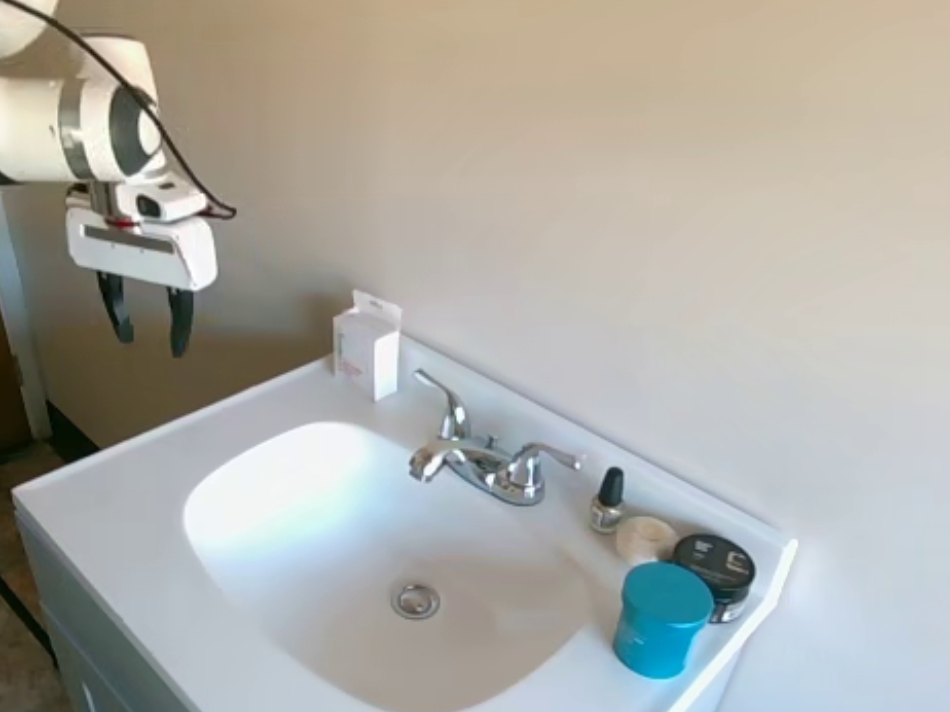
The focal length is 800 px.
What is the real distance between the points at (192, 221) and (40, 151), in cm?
17.4
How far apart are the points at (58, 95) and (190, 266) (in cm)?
20.7
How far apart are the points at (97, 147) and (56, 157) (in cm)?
4.2
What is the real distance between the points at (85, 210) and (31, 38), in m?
0.36
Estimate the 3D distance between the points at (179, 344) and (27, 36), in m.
0.43
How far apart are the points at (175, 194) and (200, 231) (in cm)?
4.6
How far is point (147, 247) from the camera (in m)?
0.90
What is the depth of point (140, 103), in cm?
76.6
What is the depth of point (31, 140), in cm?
74.3
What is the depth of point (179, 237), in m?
0.86
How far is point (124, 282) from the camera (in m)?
0.98
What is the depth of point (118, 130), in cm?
74.5
